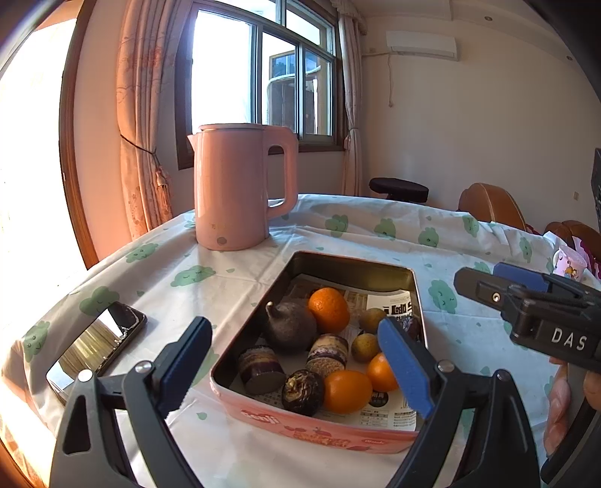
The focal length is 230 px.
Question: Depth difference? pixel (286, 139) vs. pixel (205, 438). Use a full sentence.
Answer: Pixel (286, 139) is farther from the camera than pixel (205, 438) by 9.0 inches.

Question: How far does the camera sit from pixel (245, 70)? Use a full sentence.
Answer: Relative to the camera, pixel (245, 70) sits at a depth of 42.8 inches.

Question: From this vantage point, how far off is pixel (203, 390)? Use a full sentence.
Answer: In camera coordinates, pixel (203, 390) has a depth of 6.3 inches.

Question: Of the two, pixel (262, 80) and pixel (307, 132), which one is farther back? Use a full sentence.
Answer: In terms of distance to the camera, between pixel (262, 80) and pixel (307, 132) the larger belongs to pixel (307, 132).

